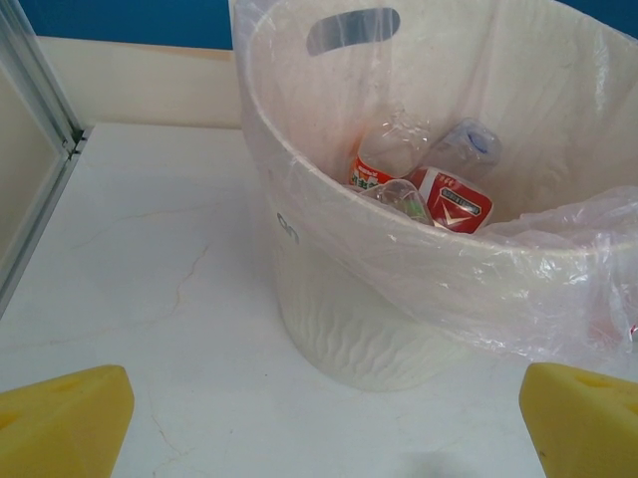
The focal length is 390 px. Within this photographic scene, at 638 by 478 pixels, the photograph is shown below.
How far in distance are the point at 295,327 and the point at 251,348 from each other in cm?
7.3

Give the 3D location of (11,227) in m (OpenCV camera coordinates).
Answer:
(-0.400, -0.014, 0.503)

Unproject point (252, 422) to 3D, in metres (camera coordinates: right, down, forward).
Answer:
(-0.065, 0.179, 0.380)

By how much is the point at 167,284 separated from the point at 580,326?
411 mm

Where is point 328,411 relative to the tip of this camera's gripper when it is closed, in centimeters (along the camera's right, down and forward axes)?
(0.7, 13.9, 29.7)

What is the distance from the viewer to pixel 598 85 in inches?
10.89

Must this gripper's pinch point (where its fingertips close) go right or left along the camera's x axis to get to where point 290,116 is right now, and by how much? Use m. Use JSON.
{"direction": "left", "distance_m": 0.026}

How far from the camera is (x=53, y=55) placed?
524 mm

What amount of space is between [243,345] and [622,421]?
0.392 meters

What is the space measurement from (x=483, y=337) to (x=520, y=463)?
291 mm

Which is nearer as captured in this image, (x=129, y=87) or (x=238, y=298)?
(x=238, y=298)

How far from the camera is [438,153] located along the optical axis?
1.215 feet

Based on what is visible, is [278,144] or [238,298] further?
[238,298]

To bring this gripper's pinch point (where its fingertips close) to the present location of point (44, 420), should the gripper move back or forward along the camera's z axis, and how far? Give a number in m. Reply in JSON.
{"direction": "back", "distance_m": 0.027}

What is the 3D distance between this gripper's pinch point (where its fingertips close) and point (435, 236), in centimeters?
8.1

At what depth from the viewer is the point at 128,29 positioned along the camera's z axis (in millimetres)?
497

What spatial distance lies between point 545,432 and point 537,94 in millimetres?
314

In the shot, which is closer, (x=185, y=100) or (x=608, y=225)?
(x=608, y=225)

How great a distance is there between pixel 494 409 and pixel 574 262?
31.5 centimetres

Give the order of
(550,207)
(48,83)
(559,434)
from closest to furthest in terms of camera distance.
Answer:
1. (559,434)
2. (550,207)
3. (48,83)

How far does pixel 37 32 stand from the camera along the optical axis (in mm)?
500

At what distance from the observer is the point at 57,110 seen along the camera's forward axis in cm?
57.0

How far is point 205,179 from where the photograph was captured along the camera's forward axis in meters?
0.556

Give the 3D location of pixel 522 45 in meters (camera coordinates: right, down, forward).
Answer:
(0.164, -0.156, 0.312)

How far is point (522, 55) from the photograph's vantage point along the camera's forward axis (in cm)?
31.6

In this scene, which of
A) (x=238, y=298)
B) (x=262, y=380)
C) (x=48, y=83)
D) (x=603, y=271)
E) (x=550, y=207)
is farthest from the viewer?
(x=48, y=83)

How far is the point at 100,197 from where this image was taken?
523 millimetres
